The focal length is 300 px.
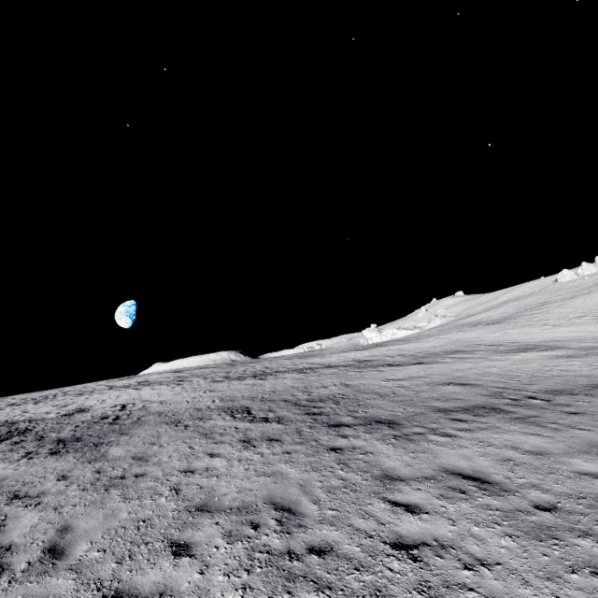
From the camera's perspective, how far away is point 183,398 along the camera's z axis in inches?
787

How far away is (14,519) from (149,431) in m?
6.09

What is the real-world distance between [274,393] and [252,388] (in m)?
3.54

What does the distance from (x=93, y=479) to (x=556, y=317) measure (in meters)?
46.3

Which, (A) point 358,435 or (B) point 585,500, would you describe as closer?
(B) point 585,500

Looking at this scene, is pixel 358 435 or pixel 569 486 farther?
pixel 358 435

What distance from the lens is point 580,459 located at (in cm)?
701

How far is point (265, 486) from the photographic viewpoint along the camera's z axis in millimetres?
6922

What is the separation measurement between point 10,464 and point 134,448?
13.4ft

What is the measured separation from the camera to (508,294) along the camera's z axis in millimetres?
79438

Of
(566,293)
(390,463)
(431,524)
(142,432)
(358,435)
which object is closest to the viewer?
(431,524)

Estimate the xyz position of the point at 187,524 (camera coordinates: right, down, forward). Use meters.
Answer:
(-2.13, 4.31, 5.71)

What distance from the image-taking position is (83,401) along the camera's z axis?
26.2 meters

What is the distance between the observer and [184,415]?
14828mm

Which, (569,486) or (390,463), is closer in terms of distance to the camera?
(569,486)

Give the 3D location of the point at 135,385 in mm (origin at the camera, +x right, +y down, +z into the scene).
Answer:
(-19418, 10235, 35406)

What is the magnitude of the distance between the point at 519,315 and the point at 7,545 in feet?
177

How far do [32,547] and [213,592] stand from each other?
3.94 meters

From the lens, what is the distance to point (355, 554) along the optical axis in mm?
4602

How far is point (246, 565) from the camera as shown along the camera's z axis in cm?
455

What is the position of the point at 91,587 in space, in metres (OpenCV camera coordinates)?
(-3.05, 4.23, 4.39)

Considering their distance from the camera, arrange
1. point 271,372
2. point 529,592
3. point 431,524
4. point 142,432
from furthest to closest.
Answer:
1. point 271,372
2. point 142,432
3. point 431,524
4. point 529,592

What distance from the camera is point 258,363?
46.7 m
